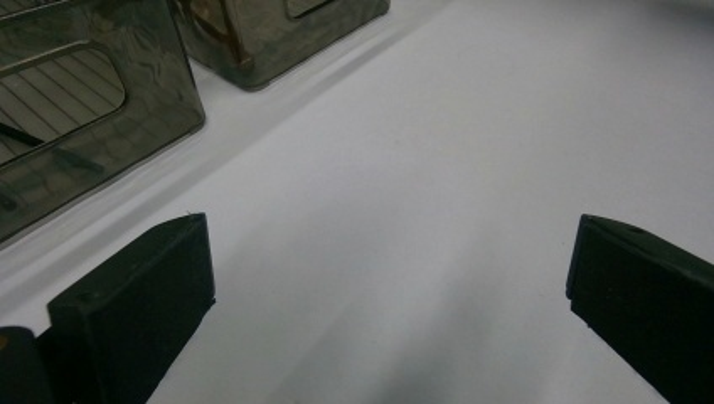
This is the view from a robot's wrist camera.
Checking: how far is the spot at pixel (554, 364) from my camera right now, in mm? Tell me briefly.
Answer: The spot at pixel (554, 364) lies at roughly 132 mm from the camera.
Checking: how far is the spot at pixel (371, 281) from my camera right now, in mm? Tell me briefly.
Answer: The spot at pixel (371, 281) lies at roughly 151 mm from the camera.
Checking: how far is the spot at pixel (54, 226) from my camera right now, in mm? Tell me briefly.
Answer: The spot at pixel (54, 226) lies at roughly 163 mm from the camera.
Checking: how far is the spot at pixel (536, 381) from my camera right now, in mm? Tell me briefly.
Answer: The spot at pixel (536, 381) lies at roughly 128 mm from the camera.
